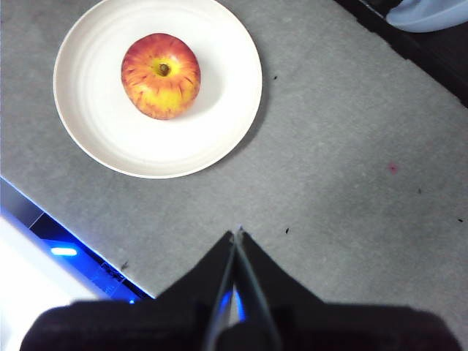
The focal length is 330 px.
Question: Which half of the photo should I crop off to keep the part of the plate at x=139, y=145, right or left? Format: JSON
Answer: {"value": "right"}

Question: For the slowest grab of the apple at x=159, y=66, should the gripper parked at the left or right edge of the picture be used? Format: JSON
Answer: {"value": "right"}

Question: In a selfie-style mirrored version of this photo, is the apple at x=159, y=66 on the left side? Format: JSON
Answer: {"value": "no"}

